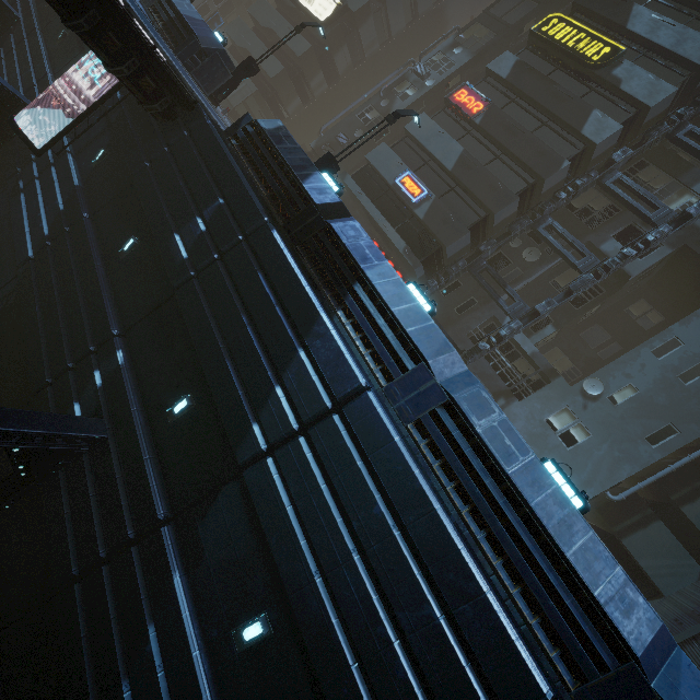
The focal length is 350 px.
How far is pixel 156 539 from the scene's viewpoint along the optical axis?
8.38 meters

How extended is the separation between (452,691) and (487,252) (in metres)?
18.1

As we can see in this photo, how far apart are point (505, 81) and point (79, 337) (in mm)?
25704

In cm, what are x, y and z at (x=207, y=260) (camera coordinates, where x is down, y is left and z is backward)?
(-271, 433, -1062)

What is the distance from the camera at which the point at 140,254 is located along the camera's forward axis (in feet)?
39.4

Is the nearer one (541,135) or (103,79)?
(103,79)

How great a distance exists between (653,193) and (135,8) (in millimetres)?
24941

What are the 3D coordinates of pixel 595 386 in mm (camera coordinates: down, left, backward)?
(1812, -12146, -17312)

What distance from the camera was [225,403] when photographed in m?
8.89

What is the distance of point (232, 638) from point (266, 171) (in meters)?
12.7

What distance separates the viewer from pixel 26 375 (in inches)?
474

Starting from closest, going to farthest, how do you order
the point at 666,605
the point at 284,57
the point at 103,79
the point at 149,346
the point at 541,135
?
1. the point at 149,346
2. the point at 666,605
3. the point at 103,79
4. the point at 541,135
5. the point at 284,57

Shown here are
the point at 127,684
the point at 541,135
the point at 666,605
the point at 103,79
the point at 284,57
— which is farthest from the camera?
the point at 284,57

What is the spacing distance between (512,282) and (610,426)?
29.0 ft

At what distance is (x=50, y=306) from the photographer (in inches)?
488

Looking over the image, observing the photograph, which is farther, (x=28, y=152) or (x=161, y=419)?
(x=28, y=152)

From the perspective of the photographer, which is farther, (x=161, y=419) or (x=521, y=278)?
(x=521, y=278)

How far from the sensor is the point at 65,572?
29.3 feet

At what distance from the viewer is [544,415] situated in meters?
17.7

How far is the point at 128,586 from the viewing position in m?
8.26

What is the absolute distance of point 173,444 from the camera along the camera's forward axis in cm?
929

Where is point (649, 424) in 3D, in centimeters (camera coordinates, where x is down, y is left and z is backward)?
(348, -1389, -1625)

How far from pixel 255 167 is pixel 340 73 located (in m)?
30.0
